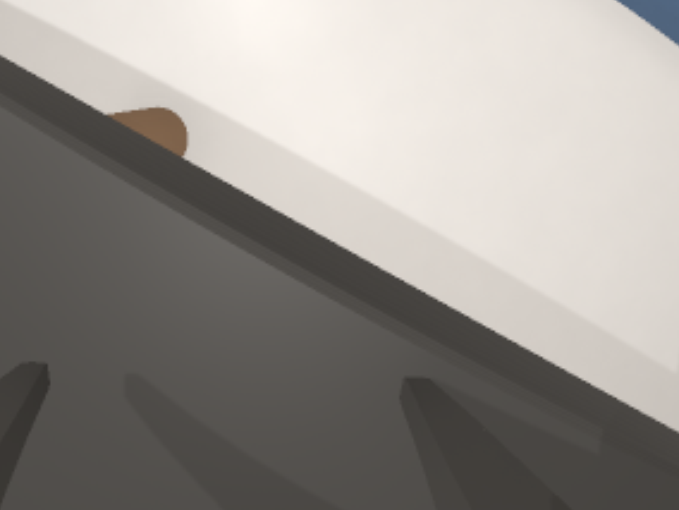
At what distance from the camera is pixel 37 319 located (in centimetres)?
11.6

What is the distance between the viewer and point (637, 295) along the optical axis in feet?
2.55

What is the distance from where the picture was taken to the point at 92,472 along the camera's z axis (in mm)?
128

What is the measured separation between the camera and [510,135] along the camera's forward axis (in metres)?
0.72

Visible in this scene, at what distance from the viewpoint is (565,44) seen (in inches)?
26.79
